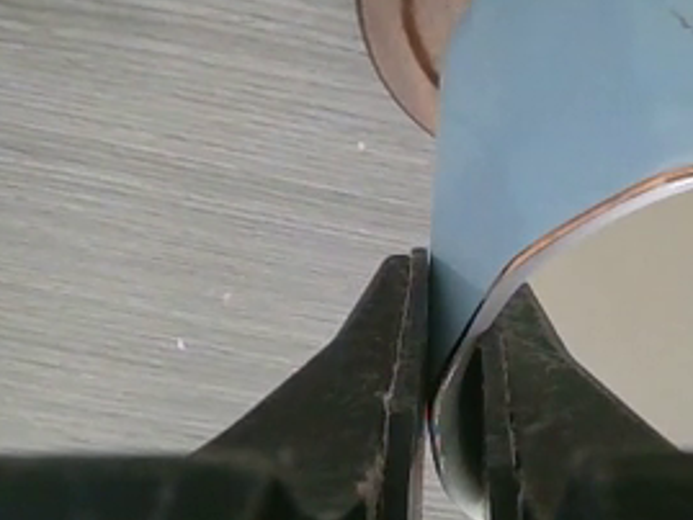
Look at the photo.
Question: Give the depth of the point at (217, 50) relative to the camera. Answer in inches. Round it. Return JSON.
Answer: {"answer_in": 10}

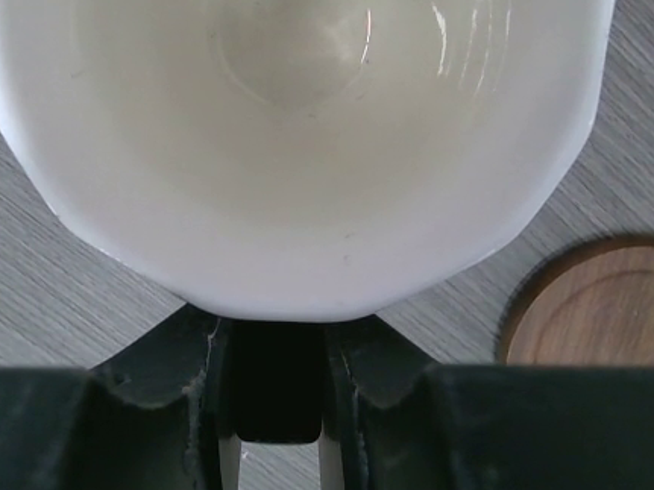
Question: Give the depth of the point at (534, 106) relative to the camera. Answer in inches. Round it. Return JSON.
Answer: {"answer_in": 3}

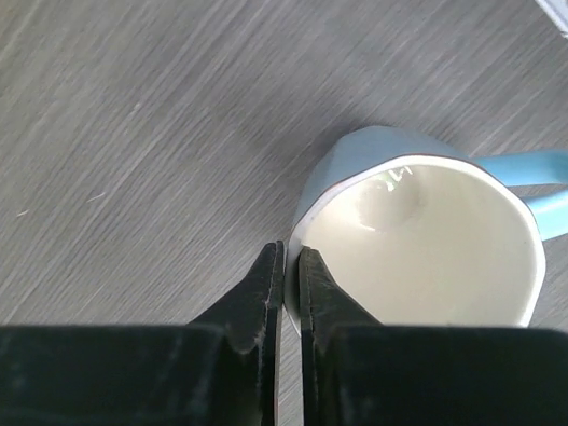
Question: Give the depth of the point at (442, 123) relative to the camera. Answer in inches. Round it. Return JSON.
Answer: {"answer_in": 9}

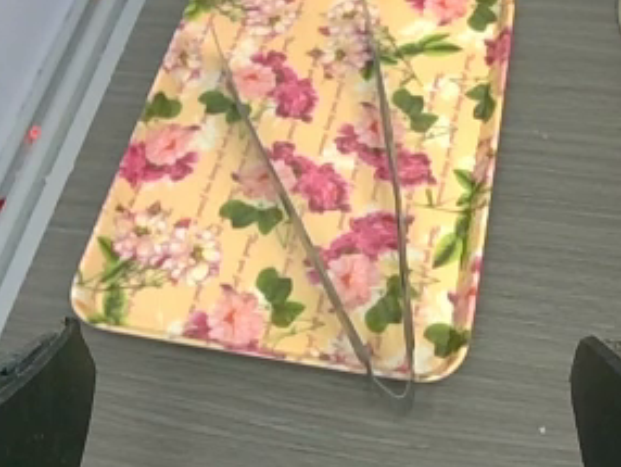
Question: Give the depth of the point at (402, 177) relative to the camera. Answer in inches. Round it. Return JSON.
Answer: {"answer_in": 20}

